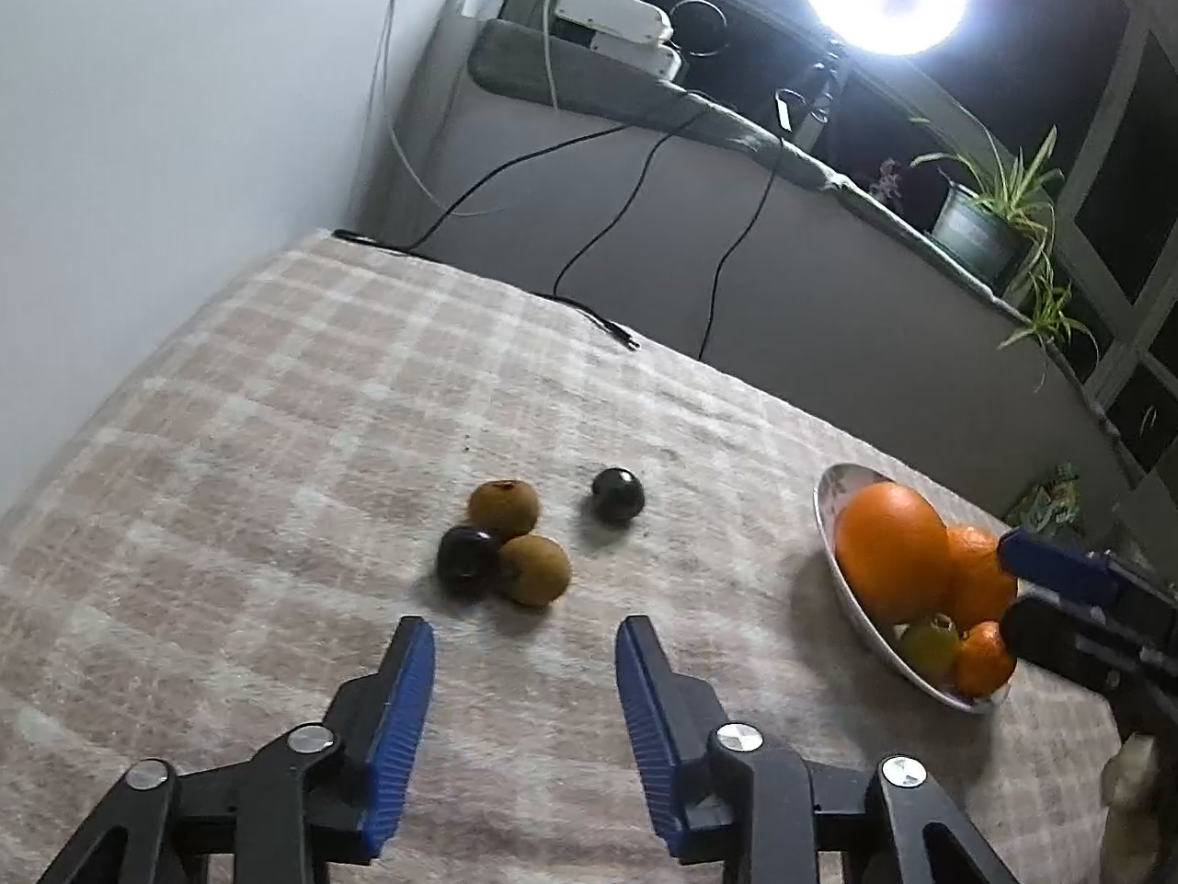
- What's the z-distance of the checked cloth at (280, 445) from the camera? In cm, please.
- It's about 21.3 centimetres away.
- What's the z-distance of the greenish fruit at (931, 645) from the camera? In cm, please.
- It's about 21.3 centimetres away.
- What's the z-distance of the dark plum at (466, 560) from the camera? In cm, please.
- It's about 18.9 centimetres away.
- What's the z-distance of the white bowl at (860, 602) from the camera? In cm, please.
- It's about 24.0 centimetres away.
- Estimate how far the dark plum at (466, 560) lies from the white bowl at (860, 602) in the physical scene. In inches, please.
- That's roughly 7.6 inches.
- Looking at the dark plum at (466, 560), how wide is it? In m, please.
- I'd estimate 0.021 metres.
